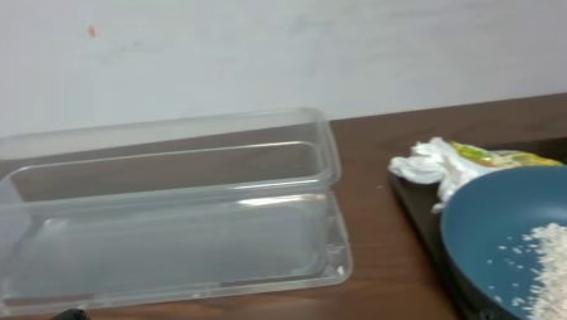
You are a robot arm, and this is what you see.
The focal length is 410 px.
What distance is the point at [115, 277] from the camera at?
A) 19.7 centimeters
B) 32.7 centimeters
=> B) 32.7 centimeters
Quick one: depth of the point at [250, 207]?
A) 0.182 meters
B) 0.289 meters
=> B) 0.289 meters
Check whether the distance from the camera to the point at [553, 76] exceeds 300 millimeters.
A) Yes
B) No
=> A) Yes
